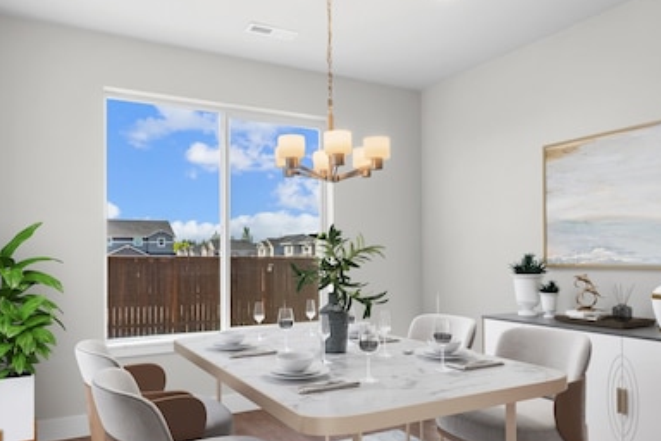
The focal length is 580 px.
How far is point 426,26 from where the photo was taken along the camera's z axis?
13.1 feet

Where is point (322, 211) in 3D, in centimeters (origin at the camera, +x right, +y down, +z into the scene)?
(-6, -7, 504)

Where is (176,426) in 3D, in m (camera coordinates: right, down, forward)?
(-0.62, 0.83, 2.29)

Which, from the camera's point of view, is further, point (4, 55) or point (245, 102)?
point (245, 102)

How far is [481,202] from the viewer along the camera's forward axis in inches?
183

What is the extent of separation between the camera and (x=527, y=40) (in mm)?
4216

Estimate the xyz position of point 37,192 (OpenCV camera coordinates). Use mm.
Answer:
(-1919, -174, 3907)

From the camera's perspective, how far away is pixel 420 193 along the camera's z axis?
5391mm

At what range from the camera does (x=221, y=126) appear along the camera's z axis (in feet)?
15.3

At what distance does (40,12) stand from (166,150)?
1.17m

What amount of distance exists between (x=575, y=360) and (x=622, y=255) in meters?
1.33

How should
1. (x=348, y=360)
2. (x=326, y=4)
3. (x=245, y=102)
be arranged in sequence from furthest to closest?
(x=245, y=102), (x=326, y=4), (x=348, y=360)

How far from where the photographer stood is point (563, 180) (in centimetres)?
391

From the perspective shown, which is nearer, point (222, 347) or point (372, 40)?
point (222, 347)

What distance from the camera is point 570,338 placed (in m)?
2.55

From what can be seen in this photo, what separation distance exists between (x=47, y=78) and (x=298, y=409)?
10.9 ft

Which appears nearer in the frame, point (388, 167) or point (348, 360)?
point (348, 360)

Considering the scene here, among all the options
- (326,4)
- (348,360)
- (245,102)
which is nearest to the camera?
(348,360)

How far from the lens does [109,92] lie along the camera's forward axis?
4.24 metres

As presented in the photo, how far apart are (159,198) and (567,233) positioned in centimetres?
296

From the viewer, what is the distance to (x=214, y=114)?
467 cm

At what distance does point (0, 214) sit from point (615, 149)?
12.8 feet

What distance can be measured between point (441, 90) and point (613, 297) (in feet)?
8.01
